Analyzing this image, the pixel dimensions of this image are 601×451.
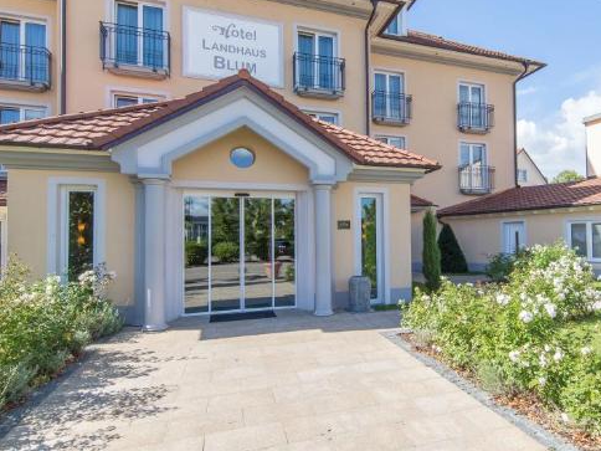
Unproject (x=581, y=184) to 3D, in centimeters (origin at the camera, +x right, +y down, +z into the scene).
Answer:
(1257, -180, 1821)

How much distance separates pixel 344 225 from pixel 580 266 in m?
5.71

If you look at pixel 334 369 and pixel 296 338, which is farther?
pixel 296 338

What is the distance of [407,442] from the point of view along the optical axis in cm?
450

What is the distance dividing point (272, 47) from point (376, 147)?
6.03 meters

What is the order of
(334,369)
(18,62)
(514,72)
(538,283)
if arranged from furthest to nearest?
(514,72)
(18,62)
(538,283)
(334,369)

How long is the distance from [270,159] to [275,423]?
6.45 meters

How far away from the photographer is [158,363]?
7.66 metres

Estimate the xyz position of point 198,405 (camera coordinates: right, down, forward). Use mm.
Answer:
(-1093, 2056, 5898)

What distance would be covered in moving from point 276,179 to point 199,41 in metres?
6.86

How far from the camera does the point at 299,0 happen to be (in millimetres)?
15203

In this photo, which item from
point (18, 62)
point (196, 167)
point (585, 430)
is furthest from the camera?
point (18, 62)

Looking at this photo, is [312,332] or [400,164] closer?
[312,332]

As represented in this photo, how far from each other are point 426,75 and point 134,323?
53.1 ft

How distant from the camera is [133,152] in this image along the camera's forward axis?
31.1 feet

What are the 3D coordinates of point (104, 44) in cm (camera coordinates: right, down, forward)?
(-556, -545, 1405)

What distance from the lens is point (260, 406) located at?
572 cm

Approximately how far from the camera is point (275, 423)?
17.2ft

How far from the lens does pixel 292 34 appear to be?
15.4 meters

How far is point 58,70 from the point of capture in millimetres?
14068

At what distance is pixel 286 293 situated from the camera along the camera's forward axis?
36.6 feet

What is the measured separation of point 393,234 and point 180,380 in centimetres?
635

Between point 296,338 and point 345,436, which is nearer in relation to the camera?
point 345,436
